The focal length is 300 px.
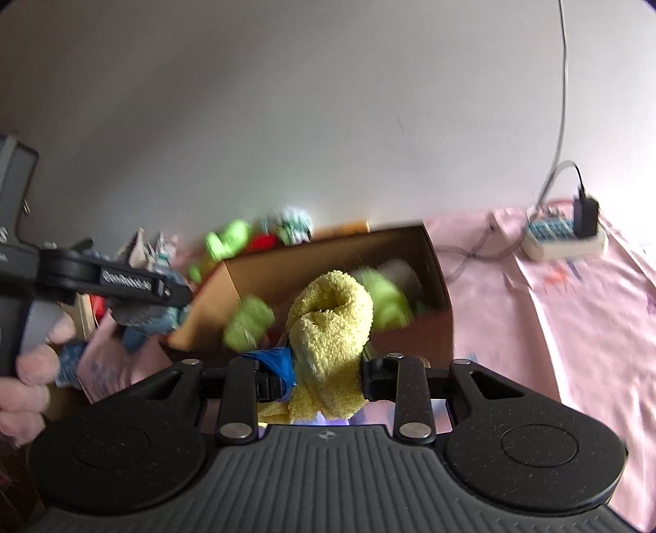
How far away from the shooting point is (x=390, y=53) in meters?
0.496

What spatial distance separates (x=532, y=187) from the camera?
56.3 cm

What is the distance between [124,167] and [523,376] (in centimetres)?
105.7

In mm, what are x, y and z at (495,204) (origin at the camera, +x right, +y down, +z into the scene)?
(382, -140, 606)

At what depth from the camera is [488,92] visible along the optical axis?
48.8cm

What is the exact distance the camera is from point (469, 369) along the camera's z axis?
0.266 feet

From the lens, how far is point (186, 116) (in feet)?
2.119

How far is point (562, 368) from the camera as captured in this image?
249mm

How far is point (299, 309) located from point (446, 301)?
168 mm

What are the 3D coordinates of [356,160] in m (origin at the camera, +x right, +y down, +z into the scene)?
(0.065, -0.229, 0.633)

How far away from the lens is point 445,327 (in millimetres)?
244

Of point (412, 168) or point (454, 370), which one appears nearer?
point (454, 370)

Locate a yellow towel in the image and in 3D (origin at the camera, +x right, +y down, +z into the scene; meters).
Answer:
(328, 328), at (0.001, 0.024, 0.116)

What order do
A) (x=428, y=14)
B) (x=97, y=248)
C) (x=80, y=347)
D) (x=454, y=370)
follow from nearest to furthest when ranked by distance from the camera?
(x=454, y=370), (x=428, y=14), (x=80, y=347), (x=97, y=248)

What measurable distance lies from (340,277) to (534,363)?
28.6 cm

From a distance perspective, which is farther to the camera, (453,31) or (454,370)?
(453,31)

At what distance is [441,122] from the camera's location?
0.549 meters

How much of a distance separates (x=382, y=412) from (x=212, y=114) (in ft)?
2.308

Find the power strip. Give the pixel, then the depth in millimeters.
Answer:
[564, 238], 396 millimeters
